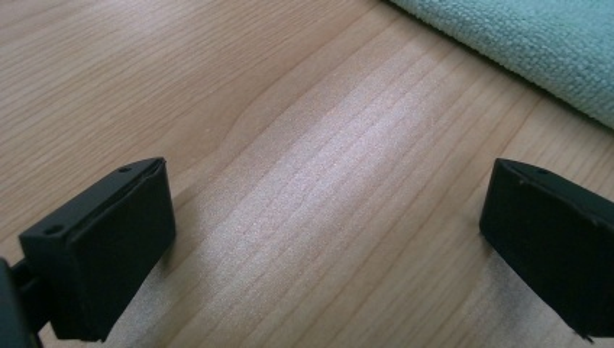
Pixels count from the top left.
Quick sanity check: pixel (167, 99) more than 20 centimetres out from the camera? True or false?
False
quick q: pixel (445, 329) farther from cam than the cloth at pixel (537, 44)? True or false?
False
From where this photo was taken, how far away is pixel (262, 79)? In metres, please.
Estimated at 0.117 metres.
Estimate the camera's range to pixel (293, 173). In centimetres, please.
10.3 centimetres, roughly.
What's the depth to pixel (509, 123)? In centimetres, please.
It's about 11.1 centimetres away.
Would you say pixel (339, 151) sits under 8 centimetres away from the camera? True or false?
False
